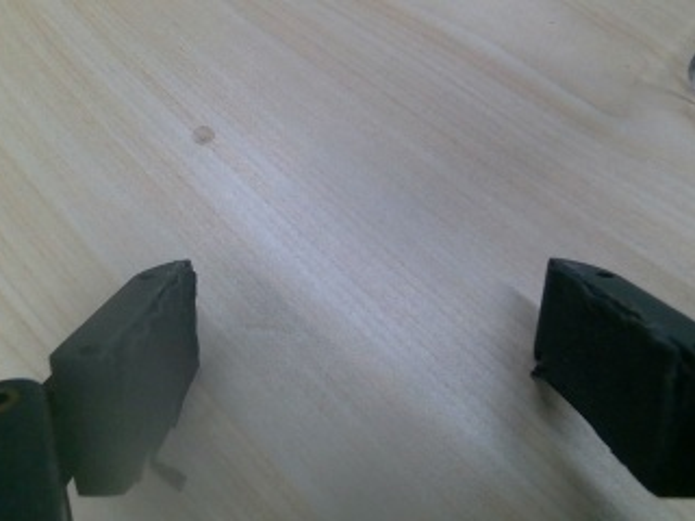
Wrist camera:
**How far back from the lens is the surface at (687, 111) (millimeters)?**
132

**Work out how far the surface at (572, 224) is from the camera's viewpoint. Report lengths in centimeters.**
11.9

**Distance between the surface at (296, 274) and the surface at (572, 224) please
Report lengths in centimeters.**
6.9

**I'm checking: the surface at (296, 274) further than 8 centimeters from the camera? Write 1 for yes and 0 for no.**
1

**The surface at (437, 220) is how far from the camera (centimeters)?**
12.0

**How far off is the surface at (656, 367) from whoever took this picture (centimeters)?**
6.5

